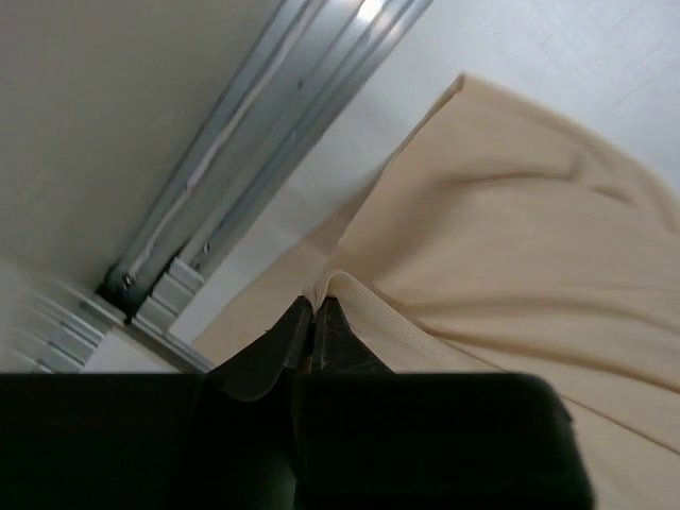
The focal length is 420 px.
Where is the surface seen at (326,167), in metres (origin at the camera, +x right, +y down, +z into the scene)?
(-0.003, -0.053, 0.239)

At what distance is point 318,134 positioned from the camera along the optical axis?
0.769ft

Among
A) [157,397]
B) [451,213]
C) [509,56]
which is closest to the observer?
[157,397]

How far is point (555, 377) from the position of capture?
260 millimetres

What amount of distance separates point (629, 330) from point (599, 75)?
0.475 ft

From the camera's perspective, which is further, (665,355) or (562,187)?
(665,355)

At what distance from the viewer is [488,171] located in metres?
0.220

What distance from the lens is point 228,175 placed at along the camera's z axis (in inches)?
11.20

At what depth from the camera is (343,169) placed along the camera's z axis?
0.238 metres

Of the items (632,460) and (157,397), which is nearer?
(157,397)

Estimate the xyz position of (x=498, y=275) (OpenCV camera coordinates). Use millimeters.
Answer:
(95, 10, 238)

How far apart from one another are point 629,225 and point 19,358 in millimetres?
452

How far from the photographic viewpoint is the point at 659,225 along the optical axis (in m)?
0.218

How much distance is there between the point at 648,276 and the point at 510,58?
5.57 inches

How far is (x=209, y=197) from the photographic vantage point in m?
0.298

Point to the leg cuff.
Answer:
[351, 292]

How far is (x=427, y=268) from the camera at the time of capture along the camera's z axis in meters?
0.240

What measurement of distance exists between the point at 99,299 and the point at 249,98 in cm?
21.1
